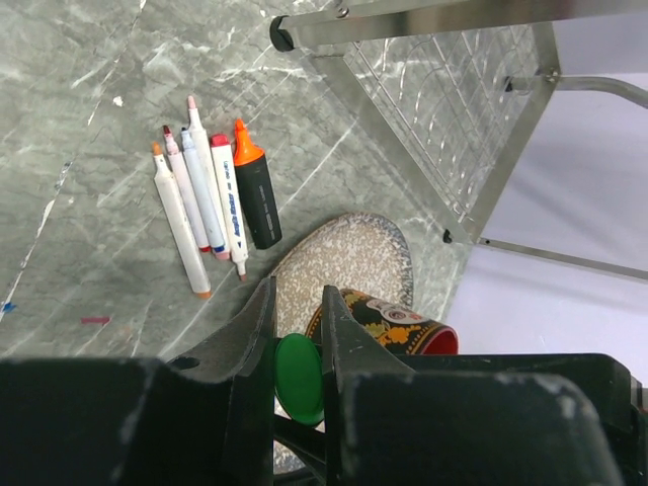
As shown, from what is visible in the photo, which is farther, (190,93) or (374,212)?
(374,212)

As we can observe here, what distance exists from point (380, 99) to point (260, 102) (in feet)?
0.487

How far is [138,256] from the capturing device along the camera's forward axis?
25.1cm

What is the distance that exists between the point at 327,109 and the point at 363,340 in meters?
0.286

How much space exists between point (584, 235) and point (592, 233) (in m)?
0.011

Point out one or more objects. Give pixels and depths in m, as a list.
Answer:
- green cap (299,380): 0.116 m

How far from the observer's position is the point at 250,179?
0.281m

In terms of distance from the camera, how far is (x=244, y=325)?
0.100 m

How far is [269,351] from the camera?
0.089 metres

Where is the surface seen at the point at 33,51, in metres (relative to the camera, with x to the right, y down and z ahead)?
(-0.139, -0.093, 0.188)

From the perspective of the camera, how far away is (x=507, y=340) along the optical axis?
64.8cm

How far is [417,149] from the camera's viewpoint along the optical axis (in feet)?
1.516

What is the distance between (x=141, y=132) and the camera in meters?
0.233

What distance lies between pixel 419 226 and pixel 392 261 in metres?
0.084

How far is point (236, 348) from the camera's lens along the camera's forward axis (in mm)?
86

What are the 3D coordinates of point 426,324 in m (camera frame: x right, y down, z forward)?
(0.089, 0.067, 0.339)

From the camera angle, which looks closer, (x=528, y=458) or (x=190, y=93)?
(x=528, y=458)

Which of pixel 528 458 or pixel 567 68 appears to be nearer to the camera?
pixel 528 458
